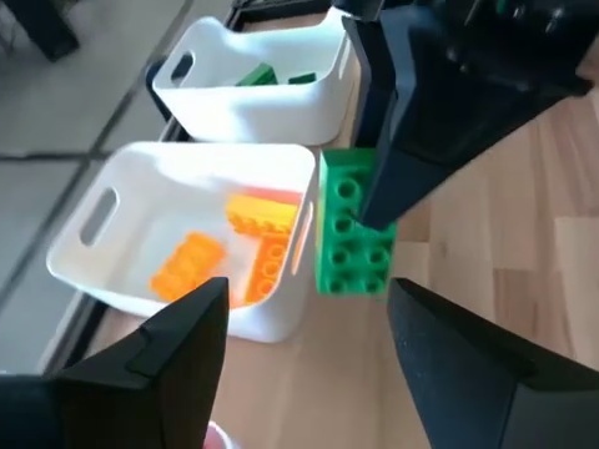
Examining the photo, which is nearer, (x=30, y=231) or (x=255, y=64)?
(x=255, y=64)

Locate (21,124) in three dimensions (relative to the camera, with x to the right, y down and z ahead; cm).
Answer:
(-189.7, -68.7, 264.8)

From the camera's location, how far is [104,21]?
3.27 meters

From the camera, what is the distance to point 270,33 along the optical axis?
0.47 meters

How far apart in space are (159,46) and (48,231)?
158.1 centimetres

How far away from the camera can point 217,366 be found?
90 mm

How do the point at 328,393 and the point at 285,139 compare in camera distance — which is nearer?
the point at 328,393

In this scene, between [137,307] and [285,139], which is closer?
[137,307]

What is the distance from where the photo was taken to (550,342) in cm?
26.2

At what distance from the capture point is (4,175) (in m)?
2.34

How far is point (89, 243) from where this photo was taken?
35.2 centimetres

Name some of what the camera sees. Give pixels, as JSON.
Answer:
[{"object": "green block", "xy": [352, 237]}]

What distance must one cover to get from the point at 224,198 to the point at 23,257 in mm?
1967

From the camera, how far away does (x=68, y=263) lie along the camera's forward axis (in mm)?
310

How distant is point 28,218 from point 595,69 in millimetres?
2381

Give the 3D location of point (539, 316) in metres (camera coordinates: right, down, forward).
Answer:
(0.159, 0.061, 0.273)

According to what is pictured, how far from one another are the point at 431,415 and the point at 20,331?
1983 mm

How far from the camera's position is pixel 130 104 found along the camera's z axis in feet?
8.09
